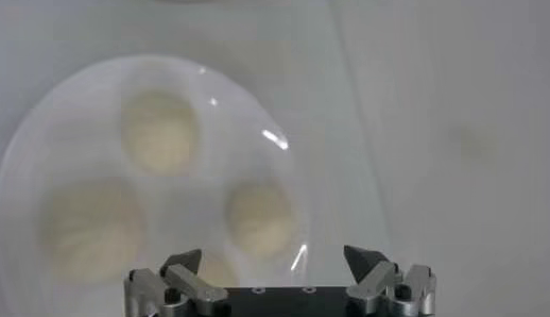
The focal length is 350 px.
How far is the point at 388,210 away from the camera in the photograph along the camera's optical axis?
553 mm

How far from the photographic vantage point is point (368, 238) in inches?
20.13

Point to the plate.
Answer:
(23, 163)

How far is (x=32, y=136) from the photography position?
0.27 m

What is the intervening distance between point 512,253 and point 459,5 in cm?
33.6

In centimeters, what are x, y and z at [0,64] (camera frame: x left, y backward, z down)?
(22.9, -28.6, -7.8)

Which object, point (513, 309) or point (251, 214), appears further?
point (513, 309)

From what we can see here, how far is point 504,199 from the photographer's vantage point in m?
0.47

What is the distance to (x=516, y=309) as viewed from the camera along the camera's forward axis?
0.46 metres

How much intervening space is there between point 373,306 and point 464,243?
0.43 meters

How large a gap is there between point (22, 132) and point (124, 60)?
109mm

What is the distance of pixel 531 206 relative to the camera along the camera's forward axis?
443mm

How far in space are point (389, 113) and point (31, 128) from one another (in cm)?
49.4

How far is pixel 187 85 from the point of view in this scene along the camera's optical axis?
1.223 feet

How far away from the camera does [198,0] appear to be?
0.42 metres

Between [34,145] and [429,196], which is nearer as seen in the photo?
[34,145]

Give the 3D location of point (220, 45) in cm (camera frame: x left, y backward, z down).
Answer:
(6.6, -42.6, -13.6)

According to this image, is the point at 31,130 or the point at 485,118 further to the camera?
the point at 485,118
